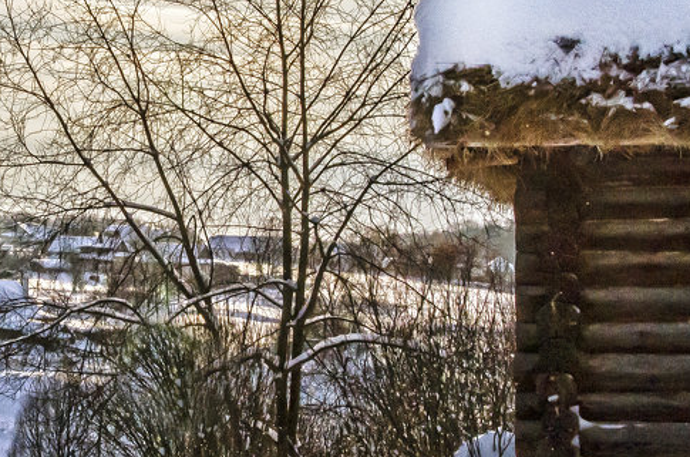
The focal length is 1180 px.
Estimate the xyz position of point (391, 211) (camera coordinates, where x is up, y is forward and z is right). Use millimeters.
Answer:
(254, 17503, 658)

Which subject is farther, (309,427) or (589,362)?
(309,427)

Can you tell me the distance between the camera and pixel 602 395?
8.20 meters

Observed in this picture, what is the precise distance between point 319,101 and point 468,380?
522 centimetres

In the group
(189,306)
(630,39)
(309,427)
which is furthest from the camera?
(309,427)

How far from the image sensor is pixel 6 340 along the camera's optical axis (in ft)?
51.3

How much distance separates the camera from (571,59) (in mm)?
7345

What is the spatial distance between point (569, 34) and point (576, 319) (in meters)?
1.89

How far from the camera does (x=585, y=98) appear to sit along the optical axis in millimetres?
7261

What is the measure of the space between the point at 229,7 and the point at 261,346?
5.08m

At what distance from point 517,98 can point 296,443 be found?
424 inches

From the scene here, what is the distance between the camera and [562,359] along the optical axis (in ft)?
26.6

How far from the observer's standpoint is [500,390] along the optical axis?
19.1 metres

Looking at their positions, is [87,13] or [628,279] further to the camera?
[87,13]

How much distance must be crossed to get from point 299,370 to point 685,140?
10.4 m

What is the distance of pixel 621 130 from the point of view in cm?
728

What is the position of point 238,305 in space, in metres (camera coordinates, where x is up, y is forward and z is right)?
(-1.24, 19.09, -1.72)

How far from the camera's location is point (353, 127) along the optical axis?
1774 centimetres

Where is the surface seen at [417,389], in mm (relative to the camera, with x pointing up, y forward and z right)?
(-2467, 18694, 1079)

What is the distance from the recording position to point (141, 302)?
57.6ft

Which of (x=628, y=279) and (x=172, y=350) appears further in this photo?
(x=172, y=350)

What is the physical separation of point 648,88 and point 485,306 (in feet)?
50.9

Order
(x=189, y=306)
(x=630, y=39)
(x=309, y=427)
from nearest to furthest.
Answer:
1. (x=630, y=39)
2. (x=189, y=306)
3. (x=309, y=427)
